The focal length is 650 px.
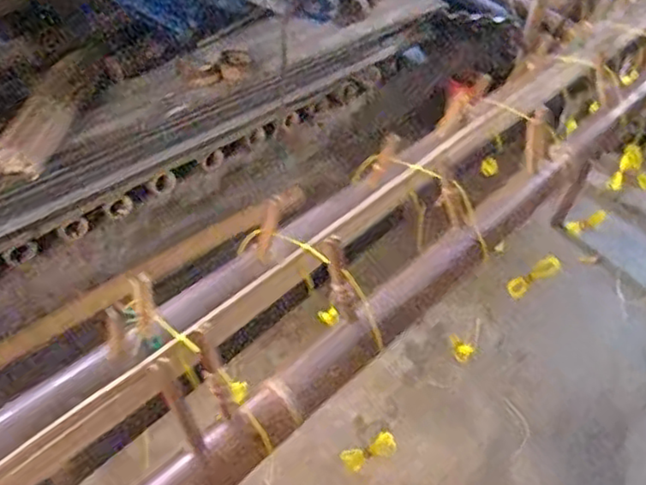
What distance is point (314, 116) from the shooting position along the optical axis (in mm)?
1986

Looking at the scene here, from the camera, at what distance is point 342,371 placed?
577 millimetres

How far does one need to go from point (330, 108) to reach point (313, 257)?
143.4 cm

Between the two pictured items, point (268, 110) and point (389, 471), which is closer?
point (389, 471)

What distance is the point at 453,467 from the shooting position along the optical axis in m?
1.406

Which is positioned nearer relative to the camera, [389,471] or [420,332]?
[389,471]

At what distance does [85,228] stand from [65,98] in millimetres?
324

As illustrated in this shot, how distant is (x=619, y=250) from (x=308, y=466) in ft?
3.649

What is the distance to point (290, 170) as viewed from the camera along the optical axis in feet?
6.815

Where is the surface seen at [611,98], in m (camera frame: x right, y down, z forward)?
(0.419, -0.210, 0.938)

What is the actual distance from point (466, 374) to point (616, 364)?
0.412 m

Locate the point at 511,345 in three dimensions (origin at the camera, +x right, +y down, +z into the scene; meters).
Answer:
(0.501, 0.275, 1.720)

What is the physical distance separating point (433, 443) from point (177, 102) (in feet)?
3.435

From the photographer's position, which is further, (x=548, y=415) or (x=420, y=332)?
(x=420, y=332)

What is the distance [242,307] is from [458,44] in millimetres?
1902

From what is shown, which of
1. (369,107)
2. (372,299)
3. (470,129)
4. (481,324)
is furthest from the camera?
(369,107)

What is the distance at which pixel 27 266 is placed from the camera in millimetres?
1566

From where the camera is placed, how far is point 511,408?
5.178ft

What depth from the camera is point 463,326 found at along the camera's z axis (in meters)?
1.726

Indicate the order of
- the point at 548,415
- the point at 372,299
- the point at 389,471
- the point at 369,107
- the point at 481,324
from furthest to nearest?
1. the point at 369,107
2. the point at 481,324
3. the point at 548,415
4. the point at 389,471
5. the point at 372,299

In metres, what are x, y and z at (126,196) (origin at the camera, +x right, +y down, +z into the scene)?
(-0.510, -0.119, 1.677)

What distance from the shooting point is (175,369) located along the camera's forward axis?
54.7 centimetres

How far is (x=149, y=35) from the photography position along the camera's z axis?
1556 millimetres
